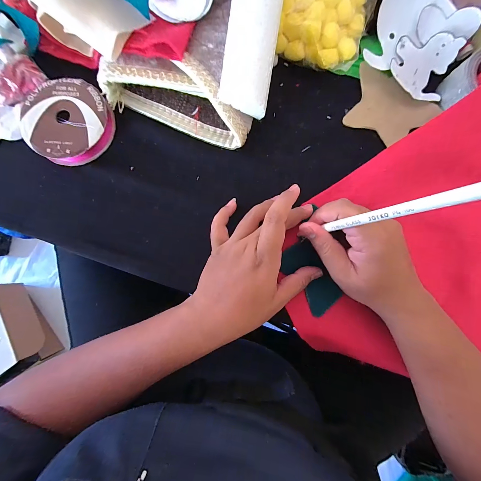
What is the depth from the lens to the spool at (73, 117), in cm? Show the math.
Edges: (19, 122), (115, 122)
Real size across the line of sight ≈ 11.2 cm
Size in the image = 115 - 19 = 96 px
Focal length ≈ 240 px
Distance = focal length * real size / size in the image = 240 * 11.2 / 96 = 28.0 cm
